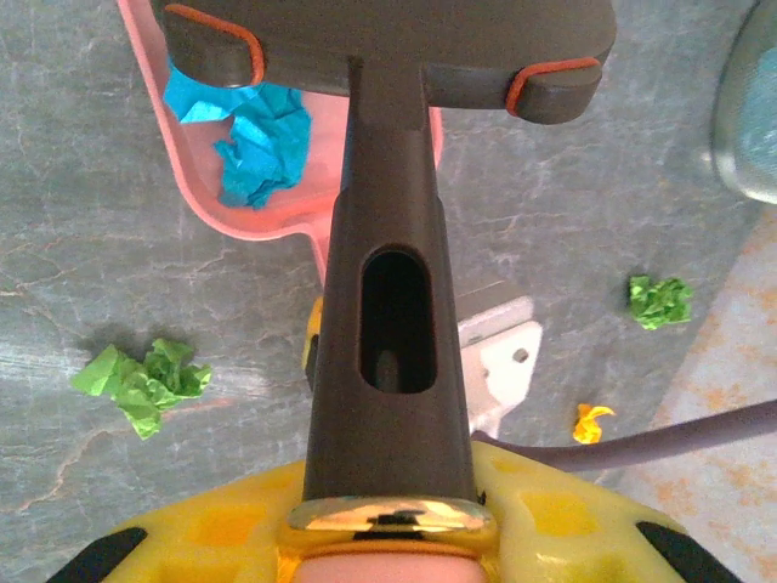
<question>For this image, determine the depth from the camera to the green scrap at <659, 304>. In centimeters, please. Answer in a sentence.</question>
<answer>From where the picture was taken, the green scrap at <659, 304> is about 45.0 cm away.</answer>
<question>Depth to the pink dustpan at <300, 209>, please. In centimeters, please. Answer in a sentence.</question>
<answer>From the viewpoint of this photo, the pink dustpan at <300, 209> is 26.2 cm away.</answer>
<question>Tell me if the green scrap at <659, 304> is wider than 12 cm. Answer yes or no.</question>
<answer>No</answer>
